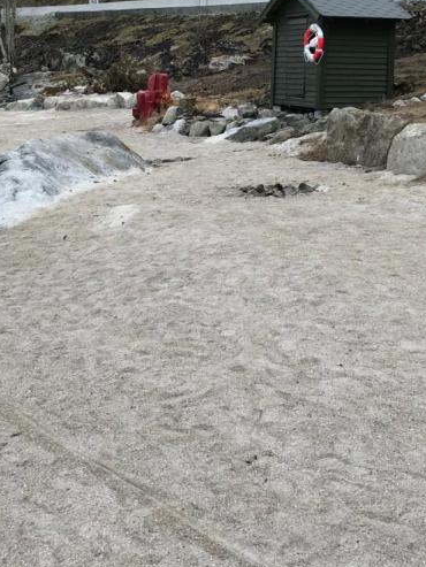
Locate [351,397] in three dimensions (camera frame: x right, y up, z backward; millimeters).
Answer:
(768, -623, -4378)

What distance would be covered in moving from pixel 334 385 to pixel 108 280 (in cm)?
288

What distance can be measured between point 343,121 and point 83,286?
6352mm

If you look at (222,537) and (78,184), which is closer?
(222,537)

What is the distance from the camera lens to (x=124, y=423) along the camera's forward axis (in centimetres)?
431

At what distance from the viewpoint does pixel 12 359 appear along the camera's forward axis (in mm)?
5322

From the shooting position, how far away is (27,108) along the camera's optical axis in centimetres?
2358

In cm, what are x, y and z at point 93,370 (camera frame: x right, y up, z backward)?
(-76, -55, -503)

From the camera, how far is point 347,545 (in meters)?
3.22

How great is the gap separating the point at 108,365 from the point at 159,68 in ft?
83.1

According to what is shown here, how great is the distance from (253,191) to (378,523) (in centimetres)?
671

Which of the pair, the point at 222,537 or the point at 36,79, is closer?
the point at 222,537

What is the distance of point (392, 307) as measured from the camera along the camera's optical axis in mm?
5593

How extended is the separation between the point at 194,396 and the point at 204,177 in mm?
6721

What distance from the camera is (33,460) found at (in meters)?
4.02

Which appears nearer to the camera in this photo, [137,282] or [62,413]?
[62,413]

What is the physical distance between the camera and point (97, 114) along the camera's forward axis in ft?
67.0

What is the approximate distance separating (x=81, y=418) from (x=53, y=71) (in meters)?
30.0

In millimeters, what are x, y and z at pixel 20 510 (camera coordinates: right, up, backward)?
(-862, -1005, -3608)

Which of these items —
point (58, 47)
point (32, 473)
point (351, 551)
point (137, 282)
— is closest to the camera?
point (351, 551)

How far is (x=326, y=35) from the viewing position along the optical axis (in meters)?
15.2

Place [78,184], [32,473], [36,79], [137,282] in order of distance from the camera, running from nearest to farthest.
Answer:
1. [32,473]
2. [137,282]
3. [78,184]
4. [36,79]

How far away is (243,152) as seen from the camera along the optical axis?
42.8 ft
